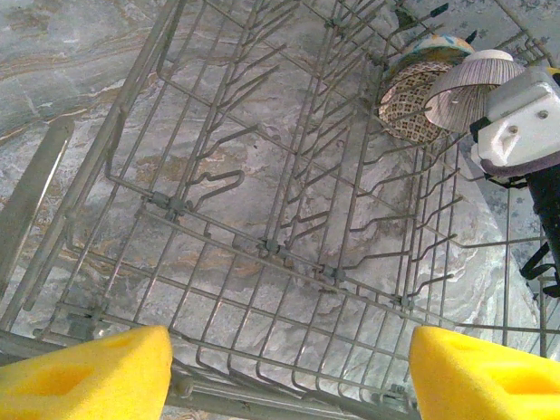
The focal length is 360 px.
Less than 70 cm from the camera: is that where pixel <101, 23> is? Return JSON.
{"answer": true}
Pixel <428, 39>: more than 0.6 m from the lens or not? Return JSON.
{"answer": false}
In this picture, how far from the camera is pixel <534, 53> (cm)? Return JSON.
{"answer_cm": 52.2}
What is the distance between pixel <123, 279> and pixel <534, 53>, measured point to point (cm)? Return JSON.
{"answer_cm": 63.0}
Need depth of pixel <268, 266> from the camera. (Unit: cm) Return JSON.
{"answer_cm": 38.4}
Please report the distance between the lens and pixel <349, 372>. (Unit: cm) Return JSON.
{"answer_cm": 40.6}
